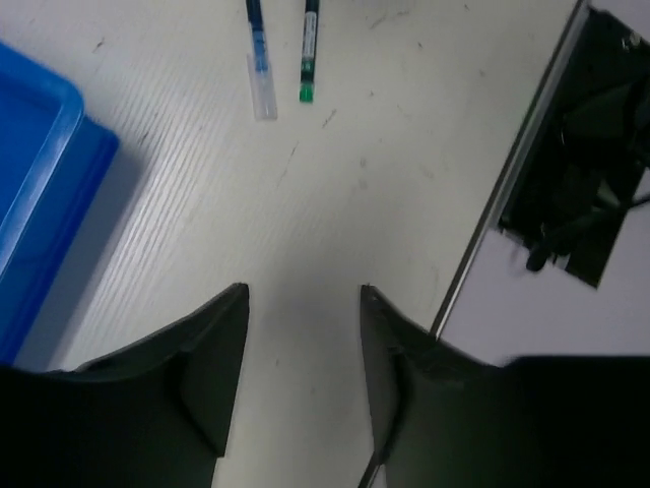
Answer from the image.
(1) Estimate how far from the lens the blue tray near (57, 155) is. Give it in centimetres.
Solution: 17.3 centimetres
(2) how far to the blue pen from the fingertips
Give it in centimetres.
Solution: 18.1 centimetres
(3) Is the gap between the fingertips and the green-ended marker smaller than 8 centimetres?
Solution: nope
